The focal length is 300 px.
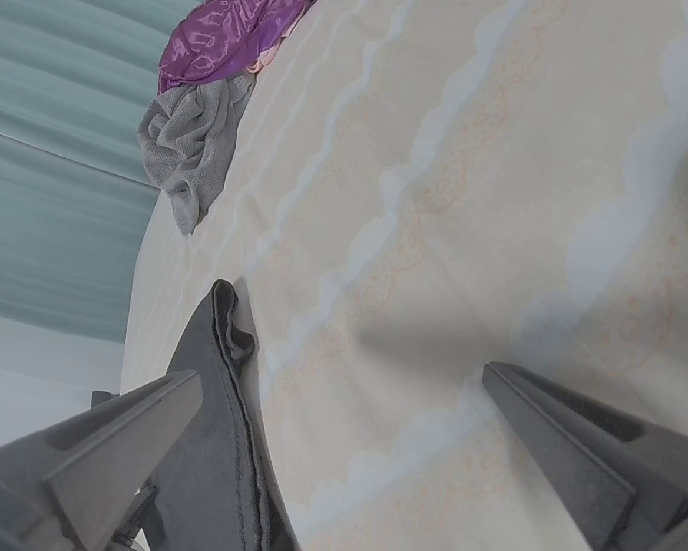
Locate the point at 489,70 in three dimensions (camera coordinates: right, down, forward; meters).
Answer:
(0.056, -0.075, 0.093)

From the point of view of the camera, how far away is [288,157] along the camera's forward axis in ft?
0.68

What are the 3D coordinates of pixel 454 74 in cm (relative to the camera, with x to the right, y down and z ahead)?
(4.7, -8.1, 10.5)

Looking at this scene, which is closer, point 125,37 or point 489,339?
point 489,339

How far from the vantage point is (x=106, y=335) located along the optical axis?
7.141 feet

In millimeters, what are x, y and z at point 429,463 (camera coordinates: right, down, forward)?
(27, 60, 90)

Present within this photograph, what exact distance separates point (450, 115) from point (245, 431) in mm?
191

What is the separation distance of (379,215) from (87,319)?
2783 millimetres

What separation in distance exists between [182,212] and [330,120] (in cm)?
29.8

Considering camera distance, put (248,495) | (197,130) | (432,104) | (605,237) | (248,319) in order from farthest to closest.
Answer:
1. (197,130)
2. (248,319)
3. (248,495)
4. (432,104)
5. (605,237)

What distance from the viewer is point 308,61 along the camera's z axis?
224 mm

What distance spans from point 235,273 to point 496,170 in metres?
0.21

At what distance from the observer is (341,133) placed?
16.1 cm

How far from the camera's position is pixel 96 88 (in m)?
1.01

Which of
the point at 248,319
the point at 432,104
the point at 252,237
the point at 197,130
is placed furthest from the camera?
the point at 197,130

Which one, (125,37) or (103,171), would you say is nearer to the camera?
(125,37)

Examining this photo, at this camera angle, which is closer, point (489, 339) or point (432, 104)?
point (489, 339)

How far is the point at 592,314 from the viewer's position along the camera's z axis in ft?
0.21

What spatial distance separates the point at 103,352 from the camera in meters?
2.14

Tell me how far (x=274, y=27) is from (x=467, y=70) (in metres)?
0.32

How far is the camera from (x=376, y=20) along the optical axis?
15.6 cm

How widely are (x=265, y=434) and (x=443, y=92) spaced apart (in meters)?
0.19

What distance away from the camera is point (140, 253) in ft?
4.25
